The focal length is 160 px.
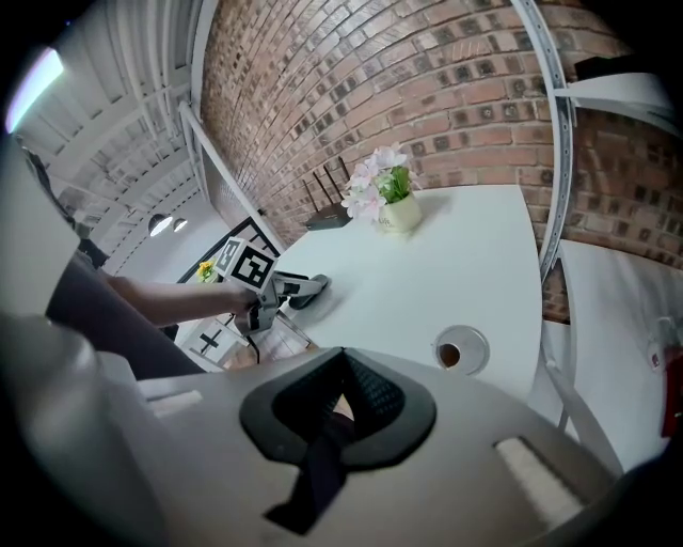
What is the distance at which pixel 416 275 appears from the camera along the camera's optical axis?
26.9cm

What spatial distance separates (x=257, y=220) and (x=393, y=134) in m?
1.636

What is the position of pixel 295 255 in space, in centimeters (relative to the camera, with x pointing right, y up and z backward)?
(-19.7, 4.6, -60.6)

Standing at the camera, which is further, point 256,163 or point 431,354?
point 256,163

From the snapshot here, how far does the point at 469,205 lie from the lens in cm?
33.8

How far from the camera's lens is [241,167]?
1.293 meters

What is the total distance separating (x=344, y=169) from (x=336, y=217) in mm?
182

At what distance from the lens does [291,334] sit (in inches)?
44.06

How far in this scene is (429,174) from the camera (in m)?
0.476

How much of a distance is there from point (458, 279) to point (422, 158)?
455mm

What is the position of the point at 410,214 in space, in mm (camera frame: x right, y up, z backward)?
(152, 128, -359)

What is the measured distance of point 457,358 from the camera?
14.7 centimetres

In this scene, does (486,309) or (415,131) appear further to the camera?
(415,131)

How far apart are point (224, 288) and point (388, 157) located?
0.393 m

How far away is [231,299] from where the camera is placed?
225 mm

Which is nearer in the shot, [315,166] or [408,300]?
[408,300]

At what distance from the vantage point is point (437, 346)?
170 mm

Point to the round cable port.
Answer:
(460, 349)
